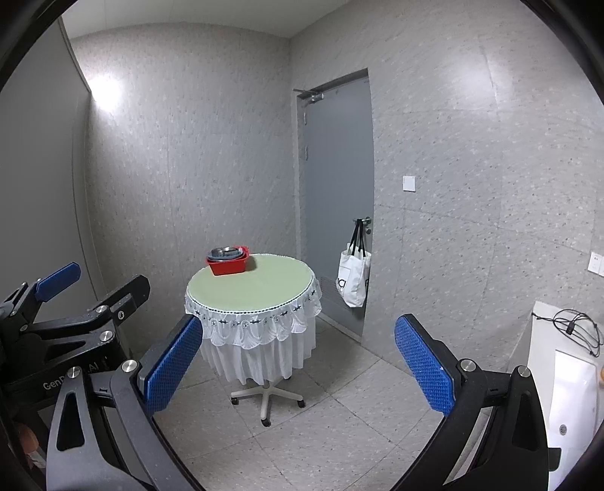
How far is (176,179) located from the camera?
1278mm

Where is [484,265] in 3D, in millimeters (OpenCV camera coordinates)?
(819, 76, 763)

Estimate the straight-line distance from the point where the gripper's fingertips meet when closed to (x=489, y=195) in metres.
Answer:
1.014

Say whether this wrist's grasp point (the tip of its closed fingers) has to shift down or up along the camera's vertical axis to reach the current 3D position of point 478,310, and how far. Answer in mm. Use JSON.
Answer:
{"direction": "down", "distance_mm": 251}

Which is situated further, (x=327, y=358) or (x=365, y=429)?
(x=327, y=358)

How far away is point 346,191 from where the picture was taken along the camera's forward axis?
145.1 cm

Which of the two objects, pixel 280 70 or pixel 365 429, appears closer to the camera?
pixel 365 429

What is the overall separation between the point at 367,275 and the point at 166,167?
1.436 metres

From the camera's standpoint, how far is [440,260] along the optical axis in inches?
37.38

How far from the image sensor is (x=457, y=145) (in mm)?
762

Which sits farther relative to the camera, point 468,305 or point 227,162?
point 227,162

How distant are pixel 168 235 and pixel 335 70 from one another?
154.6cm

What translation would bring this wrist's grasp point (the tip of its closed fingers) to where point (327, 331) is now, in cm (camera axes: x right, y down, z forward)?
(24.7, 62.8, 163.2)

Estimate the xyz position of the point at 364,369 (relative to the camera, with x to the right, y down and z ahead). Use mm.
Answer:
(455, 800, 1339)

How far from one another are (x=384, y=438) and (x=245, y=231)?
1586 mm

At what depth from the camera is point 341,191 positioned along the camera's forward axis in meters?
1.485

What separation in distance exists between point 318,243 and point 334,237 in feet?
0.632

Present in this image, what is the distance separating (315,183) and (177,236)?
1052 mm

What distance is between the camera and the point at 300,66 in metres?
1.449

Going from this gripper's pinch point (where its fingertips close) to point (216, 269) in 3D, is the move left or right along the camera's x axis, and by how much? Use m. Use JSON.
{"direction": "left", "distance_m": 0.337}

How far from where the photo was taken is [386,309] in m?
1.275

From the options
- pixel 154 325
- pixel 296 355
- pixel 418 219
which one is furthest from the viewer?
pixel 154 325

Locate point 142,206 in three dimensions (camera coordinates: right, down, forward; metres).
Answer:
(-0.946, -0.255, 1.184)

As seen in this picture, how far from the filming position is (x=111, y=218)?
1.070 m

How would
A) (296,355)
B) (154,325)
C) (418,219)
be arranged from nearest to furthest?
(296,355) → (418,219) → (154,325)

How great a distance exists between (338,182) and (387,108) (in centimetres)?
60.9

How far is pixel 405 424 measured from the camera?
0.870 m
